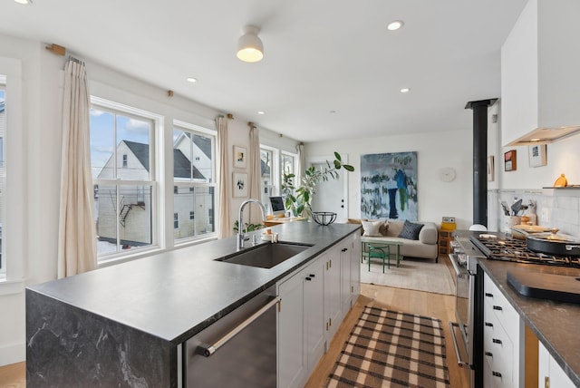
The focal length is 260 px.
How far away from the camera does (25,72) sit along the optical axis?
2.10 meters

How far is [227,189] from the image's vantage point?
4027 millimetres

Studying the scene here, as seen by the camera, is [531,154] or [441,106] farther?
[441,106]

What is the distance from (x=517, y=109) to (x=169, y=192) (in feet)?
11.4

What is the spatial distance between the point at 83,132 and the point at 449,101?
4.41 m

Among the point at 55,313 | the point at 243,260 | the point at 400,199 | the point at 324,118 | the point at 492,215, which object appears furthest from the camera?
the point at 400,199

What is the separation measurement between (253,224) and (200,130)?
5.88ft

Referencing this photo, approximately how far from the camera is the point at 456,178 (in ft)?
18.0

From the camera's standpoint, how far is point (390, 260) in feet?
15.5

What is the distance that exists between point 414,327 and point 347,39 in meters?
2.64

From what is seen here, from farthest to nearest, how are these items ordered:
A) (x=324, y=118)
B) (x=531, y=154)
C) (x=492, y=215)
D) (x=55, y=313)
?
(x=324, y=118) → (x=492, y=215) → (x=531, y=154) → (x=55, y=313)

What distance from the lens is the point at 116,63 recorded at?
2520mm

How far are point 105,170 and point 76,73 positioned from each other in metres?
0.95

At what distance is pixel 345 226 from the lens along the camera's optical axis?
2.99 m

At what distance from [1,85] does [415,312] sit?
432cm

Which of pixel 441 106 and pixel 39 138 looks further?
pixel 441 106

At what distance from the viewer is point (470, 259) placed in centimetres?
155

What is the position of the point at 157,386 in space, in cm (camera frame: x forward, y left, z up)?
(77, 39, -57)

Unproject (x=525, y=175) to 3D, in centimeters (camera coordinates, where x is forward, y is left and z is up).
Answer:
(261, -238, 19)

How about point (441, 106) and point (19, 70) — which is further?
point (441, 106)

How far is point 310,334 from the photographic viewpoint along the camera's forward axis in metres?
1.73

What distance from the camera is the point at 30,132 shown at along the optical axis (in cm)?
212

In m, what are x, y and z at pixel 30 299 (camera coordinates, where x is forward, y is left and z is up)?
(1.10, 1.10, -0.45)
